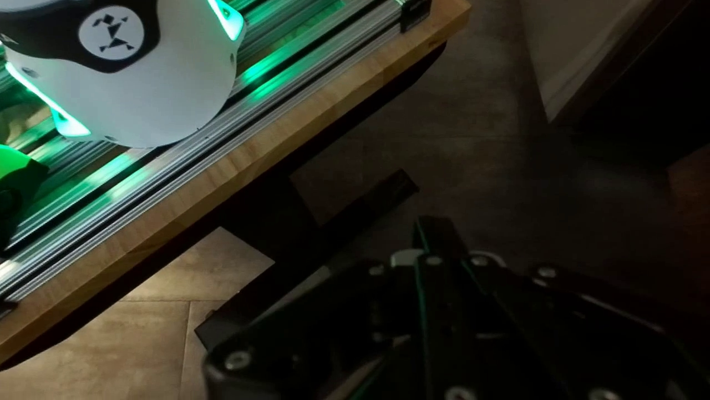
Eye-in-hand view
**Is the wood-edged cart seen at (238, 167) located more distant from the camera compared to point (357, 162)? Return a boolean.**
false

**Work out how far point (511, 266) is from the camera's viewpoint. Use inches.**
43.3 inches

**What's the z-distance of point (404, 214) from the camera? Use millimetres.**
1157 millimetres

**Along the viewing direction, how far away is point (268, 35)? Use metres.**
0.395 metres

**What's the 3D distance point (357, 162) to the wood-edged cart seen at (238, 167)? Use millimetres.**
843 millimetres

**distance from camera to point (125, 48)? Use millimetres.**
264 millimetres

